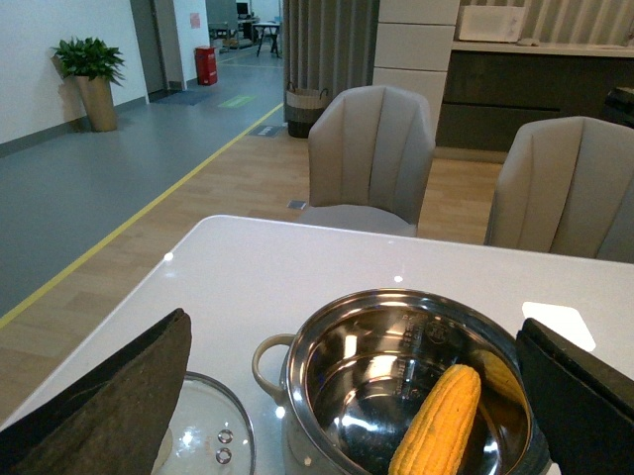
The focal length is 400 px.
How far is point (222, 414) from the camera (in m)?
0.463
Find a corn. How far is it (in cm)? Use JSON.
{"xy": [438, 421], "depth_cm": 33.4}
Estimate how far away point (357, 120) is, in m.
1.314
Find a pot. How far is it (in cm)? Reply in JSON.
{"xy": [327, 341], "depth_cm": 41.8}
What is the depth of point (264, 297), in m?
0.669
